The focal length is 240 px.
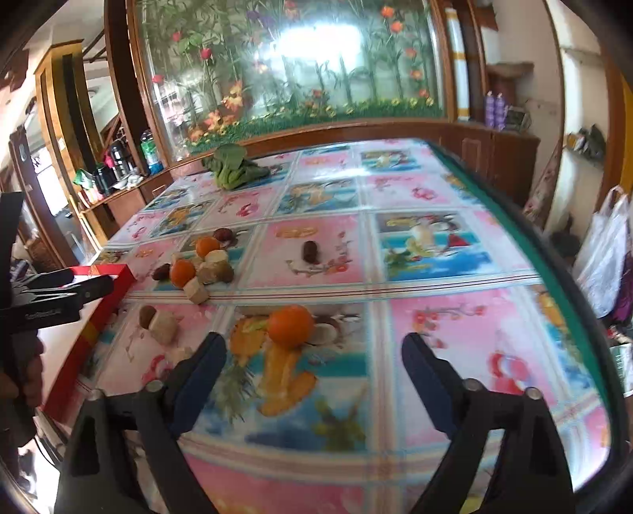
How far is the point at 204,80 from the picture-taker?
100.9cm

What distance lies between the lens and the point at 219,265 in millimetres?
250

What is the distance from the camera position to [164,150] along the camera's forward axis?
1.236m

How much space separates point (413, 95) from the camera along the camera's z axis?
103.5 cm

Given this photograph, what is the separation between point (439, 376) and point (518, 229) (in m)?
0.299

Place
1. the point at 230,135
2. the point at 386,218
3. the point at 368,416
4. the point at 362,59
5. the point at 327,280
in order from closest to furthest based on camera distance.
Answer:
the point at 368,416, the point at 327,280, the point at 386,218, the point at 362,59, the point at 230,135

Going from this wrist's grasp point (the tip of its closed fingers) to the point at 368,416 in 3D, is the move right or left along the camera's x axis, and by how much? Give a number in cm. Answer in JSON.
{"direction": "right", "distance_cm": 3.3}

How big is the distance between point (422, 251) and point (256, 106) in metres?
1.340

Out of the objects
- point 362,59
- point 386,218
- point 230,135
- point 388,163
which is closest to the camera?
point 386,218

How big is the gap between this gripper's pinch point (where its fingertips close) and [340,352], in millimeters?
54

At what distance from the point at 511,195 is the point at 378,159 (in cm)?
125.6

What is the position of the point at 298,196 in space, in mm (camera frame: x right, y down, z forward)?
(-26, -119, 398)

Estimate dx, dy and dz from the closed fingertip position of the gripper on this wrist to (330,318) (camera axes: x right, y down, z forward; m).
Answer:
(0.013, 0.006, 0.070)

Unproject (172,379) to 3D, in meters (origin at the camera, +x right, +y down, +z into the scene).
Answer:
(-0.049, 0.039, 0.068)

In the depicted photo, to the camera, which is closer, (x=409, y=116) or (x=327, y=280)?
(x=327, y=280)

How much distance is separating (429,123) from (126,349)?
4.891 ft

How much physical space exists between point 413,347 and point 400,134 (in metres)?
1.352

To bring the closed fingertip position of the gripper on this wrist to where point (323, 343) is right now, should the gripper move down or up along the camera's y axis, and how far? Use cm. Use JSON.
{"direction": "down", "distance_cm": 2.2}

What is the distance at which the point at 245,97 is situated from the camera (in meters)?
1.096

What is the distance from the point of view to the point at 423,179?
0.383 metres

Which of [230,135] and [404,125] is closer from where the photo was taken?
[404,125]

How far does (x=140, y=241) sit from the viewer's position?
1.331ft

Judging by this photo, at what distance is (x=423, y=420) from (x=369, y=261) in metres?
0.161

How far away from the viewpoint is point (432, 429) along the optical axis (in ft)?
0.368

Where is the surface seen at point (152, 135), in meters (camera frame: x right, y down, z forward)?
(-1.040, -0.848, 1.146)

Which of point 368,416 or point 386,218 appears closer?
point 368,416

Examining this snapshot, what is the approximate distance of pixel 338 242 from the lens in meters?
0.279
